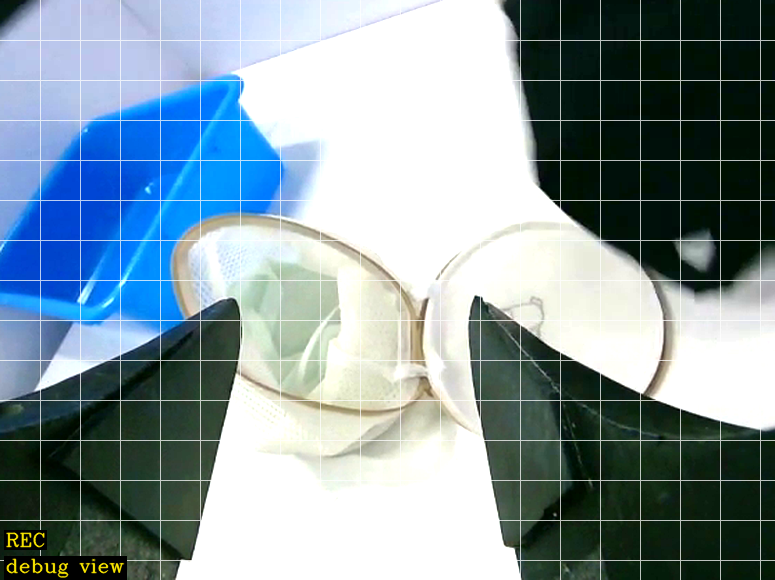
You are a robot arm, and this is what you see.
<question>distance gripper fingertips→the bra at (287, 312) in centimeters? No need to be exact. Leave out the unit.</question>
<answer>31</answer>
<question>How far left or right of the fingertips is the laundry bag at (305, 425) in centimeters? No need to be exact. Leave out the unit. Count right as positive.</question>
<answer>-4</answer>
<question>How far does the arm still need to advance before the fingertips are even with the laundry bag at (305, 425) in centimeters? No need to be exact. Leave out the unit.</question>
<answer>6</answer>
